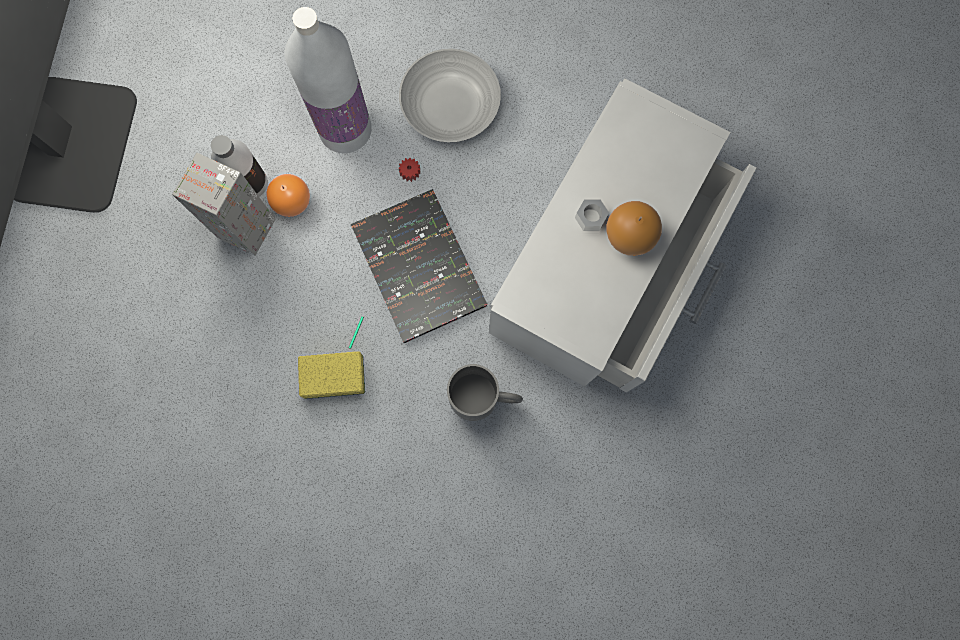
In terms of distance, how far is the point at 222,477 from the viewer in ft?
3.81

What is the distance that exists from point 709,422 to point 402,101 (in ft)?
2.30

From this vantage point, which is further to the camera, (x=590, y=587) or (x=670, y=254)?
(x=670, y=254)

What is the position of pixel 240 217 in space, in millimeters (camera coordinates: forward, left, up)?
(1119, 346, 148)

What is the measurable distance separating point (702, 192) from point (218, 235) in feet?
2.51

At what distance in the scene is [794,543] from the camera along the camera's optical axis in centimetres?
114.7

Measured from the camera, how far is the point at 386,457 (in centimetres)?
116.9

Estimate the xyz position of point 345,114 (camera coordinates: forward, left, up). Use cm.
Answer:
(114.8, 19.9, 30.4)

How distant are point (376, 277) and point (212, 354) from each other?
0.28 m

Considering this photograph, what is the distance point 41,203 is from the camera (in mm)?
1238

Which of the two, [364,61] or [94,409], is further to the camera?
[364,61]

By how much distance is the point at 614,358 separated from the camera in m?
1.19

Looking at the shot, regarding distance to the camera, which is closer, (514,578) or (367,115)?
(514,578)

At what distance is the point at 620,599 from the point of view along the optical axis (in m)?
1.13

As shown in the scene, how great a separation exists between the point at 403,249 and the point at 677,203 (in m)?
0.42

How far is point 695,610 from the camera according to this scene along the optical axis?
1.13 m

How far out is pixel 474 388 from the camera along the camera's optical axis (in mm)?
1187
